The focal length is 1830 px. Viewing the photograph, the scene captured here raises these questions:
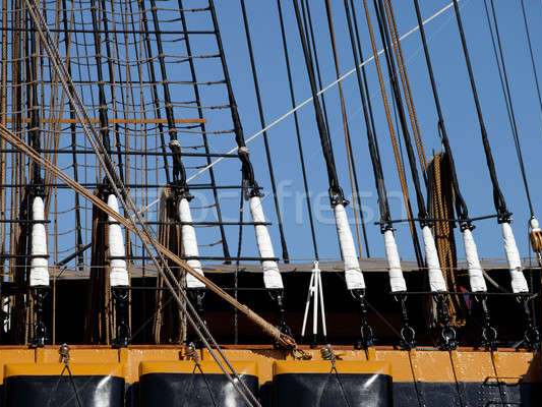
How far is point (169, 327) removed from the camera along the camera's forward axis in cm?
1609

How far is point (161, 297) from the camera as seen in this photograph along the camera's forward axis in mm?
15693

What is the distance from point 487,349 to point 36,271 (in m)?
3.55

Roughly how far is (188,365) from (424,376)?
2044 mm

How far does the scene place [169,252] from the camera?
13.2 metres

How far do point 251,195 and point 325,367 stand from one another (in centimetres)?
317

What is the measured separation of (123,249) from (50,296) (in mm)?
5530

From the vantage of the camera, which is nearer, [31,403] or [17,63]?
[31,403]

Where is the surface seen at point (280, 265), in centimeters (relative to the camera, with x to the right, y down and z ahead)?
(9, 61, 1817)

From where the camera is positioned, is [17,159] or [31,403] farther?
[17,159]

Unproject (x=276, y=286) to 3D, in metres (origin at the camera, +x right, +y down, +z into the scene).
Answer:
(0.04, 0.67, 14.76)

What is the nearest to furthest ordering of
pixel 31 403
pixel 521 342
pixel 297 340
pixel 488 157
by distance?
pixel 31 403 → pixel 521 342 → pixel 488 157 → pixel 297 340

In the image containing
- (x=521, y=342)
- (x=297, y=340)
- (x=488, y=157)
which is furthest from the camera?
(x=297, y=340)

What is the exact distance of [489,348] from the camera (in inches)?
563

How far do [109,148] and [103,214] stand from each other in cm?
205

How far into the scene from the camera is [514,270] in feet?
51.0

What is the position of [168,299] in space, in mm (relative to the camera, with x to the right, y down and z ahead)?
(-881, 824, 15732)

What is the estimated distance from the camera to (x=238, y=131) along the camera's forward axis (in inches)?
693

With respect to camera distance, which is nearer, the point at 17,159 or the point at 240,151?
the point at 240,151

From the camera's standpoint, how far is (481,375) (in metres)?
13.9

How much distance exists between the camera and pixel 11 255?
45.0ft

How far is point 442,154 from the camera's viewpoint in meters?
17.6

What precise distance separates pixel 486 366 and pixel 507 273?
17.8 ft
